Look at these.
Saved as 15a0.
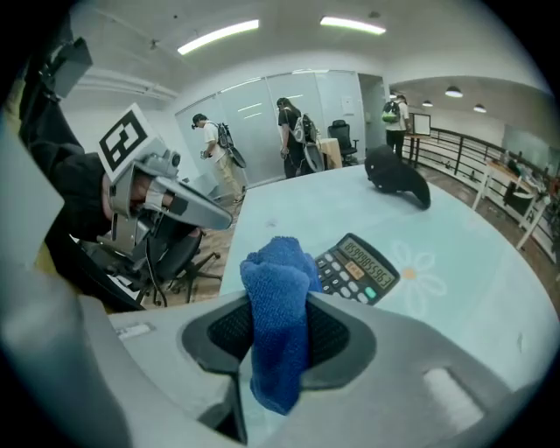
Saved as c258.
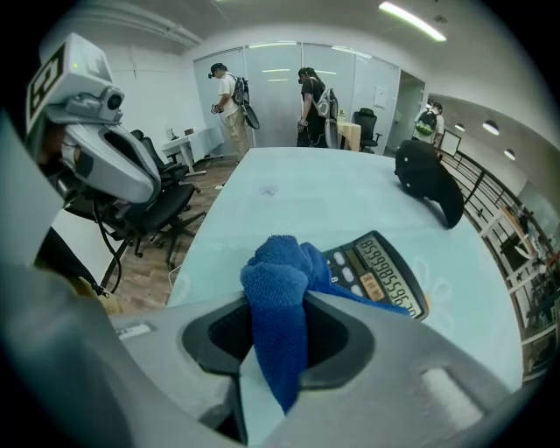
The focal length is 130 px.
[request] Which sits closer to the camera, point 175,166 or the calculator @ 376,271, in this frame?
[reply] Should be the calculator @ 376,271.
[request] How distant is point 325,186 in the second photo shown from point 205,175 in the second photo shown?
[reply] The distance is about 246 centimetres.
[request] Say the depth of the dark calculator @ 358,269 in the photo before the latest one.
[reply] Approximately 17 centimetres.
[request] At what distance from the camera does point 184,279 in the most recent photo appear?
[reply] 15 centimetres or so.
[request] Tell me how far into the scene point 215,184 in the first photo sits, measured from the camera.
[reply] The camera is 280 centimetres from point 215,184 in the first photo.
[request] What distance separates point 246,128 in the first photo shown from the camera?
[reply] 230 centimetres.
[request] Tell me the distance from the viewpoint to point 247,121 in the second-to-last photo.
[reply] Estimated at 222 centimetres.
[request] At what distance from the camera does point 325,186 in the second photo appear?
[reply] The camera is 29 centimetres from point 325,186 in the second photo.
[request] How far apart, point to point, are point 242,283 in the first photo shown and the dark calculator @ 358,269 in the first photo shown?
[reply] Roughly 21 centimetres.
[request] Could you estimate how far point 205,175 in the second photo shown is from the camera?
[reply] 209 centimetres from the camera.
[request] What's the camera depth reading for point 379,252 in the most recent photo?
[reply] Roughly 12 centimetres.
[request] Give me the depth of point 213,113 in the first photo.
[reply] I'd say 202 centimetres.
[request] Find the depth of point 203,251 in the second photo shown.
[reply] About 18 centimetres.
